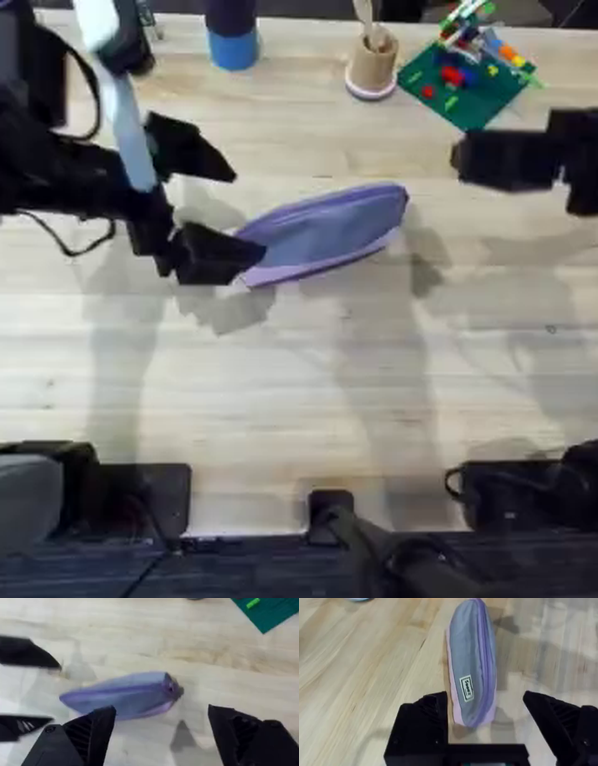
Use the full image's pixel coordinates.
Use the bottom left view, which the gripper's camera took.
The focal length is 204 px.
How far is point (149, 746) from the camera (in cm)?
40.0
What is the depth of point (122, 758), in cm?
41.1
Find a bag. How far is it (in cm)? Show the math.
Pixel: (121, 701)
Endpoints: (74, 709), (178, 686)
Apparent size = √((178 − 74)² + (709 − 686)²) = 107 px
Real size ≈ 20.5 cm
Distance = focal length × real size ÷ apparent size = 204 × 20.5 ÷ 107 = 39.1 cm
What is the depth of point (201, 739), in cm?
37.5
